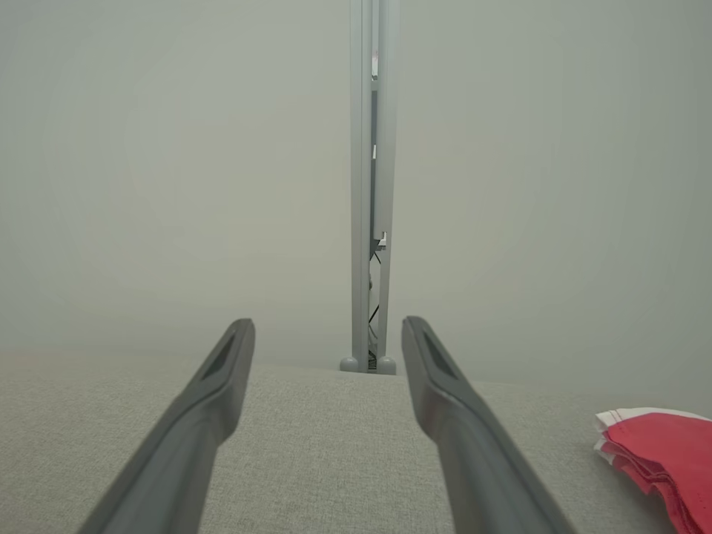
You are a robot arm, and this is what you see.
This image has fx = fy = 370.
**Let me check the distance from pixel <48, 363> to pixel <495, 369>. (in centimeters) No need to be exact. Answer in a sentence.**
The Euclidean distance from pixel <48, 363> to pixel <495, 369> measures 76 centimeters.

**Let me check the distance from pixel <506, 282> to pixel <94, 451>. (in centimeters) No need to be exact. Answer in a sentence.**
The Euclidean distance from pixel <506, 282> to pixel <94, 451> measures 65 centimeters.

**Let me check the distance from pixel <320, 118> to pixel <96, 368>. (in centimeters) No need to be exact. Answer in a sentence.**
The Euclidean distance from pixel <320, 118> to pixel <96, 368> measures 52 centimeters.

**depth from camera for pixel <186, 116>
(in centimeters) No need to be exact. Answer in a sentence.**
The depth of pixel <186, 116> is 65 centimeters.

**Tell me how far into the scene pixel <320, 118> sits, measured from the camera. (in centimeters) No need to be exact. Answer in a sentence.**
From the lens, pixel <320, 118> is about 64 centimeters away.

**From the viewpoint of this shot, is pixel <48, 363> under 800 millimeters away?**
yep

